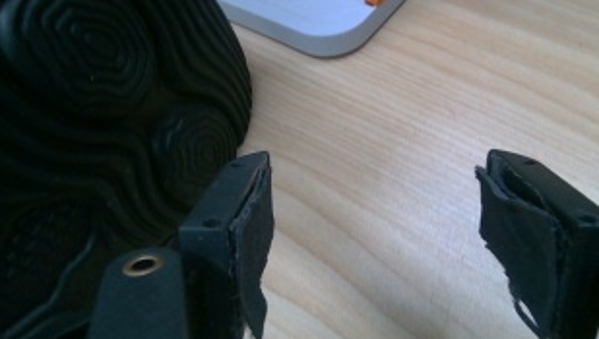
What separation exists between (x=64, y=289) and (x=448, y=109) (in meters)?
0.149

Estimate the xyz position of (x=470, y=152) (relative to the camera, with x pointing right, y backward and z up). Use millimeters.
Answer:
(68, -160, 7)

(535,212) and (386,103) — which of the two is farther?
(386,103)

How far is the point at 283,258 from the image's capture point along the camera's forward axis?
0.154 m

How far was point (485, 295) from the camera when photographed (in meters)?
0.133

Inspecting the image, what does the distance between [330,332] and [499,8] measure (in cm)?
16.9

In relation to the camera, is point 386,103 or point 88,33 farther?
point 386,103

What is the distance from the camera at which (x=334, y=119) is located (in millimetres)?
181

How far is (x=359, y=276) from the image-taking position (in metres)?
0.145

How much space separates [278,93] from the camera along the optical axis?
7.67 inches

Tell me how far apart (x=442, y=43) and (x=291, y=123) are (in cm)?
8.1

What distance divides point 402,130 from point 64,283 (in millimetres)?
127

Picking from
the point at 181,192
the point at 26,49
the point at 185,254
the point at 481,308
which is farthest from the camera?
the point at 181,192

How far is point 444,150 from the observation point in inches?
6.42

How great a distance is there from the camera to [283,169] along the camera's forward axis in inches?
6.82

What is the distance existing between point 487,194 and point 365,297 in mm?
65

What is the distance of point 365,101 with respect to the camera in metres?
0.183

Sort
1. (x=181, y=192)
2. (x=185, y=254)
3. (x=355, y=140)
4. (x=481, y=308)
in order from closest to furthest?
(x=185, y=254) → (x=481, y=308) → (x=181, y=192) → (x=355, y=140)

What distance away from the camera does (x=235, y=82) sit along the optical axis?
0.173 m

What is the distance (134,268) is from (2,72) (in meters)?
0.068

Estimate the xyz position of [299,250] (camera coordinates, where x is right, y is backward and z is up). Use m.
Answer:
(0.001, -0.154, -0.029)

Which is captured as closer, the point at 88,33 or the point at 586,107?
the point at 88,33

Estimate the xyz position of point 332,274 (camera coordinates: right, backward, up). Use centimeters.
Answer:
(1.2, -14.8, -3.6)
